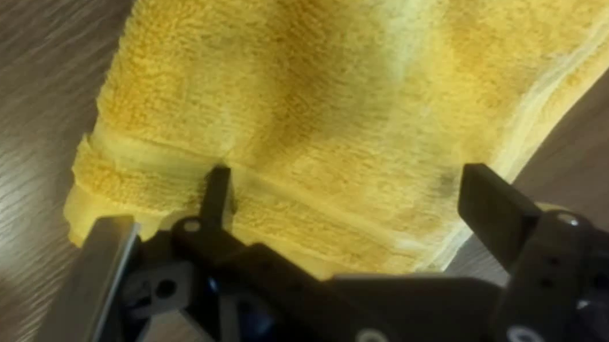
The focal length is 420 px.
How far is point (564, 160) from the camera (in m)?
0.21
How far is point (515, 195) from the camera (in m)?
0.13
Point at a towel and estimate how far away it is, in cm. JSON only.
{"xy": [311, 73], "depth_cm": 14.1}
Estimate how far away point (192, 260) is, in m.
0.10
